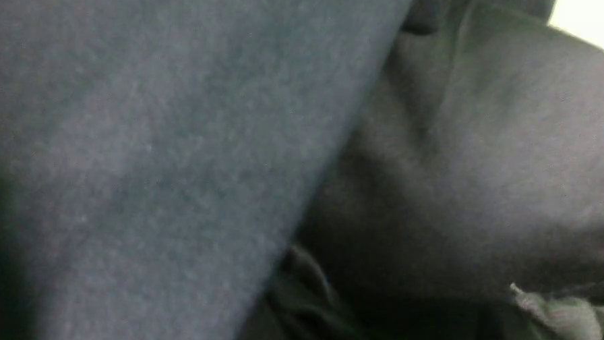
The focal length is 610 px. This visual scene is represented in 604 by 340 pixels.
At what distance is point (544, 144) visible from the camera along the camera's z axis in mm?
131

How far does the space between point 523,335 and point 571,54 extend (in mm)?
69

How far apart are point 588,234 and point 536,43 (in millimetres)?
44

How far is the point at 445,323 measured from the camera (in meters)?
0.14

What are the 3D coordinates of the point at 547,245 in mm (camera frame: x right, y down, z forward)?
(54, 16, 132)

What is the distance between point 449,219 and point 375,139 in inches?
0.91

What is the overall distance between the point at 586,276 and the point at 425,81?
59mm

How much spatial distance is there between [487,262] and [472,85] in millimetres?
38

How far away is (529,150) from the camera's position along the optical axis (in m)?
0.13

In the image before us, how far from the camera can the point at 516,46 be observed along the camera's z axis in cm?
13.7

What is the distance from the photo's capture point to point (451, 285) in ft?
0.43

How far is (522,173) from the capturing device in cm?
12.9

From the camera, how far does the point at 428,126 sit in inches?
5.07

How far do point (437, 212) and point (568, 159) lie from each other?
0.102 feet

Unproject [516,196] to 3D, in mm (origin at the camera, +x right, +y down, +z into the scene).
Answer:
(46, 6, 129)

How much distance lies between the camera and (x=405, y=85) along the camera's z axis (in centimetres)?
12.9

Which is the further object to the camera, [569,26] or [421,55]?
[569,26]

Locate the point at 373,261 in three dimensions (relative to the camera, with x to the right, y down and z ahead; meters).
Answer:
(0.016, 0.020, 0.132)

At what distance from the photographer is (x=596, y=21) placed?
17.8cm

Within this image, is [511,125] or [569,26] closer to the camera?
[511,125]

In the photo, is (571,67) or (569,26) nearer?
(571,67)
